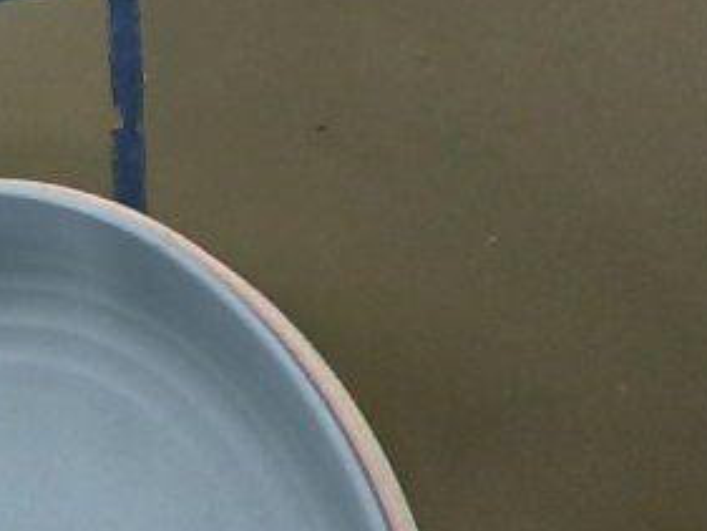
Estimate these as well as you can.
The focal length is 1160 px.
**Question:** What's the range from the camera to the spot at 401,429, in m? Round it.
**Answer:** 0.28 m

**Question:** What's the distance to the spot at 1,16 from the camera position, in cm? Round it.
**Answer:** 32 cm

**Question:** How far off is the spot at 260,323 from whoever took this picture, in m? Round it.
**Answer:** 0.25 m

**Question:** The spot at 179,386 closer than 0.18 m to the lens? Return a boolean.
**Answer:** false

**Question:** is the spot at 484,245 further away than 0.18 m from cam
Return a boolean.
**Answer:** true

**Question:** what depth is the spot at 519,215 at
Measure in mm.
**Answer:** 279 mm

